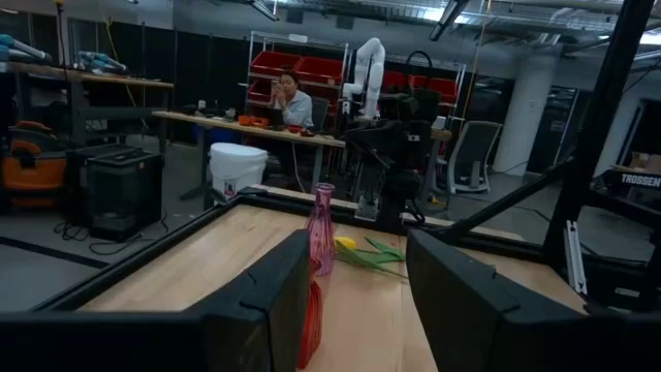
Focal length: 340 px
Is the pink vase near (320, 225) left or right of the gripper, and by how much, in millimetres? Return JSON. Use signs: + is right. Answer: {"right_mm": -31}
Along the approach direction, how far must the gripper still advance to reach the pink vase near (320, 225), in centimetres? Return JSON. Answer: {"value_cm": 39.7}
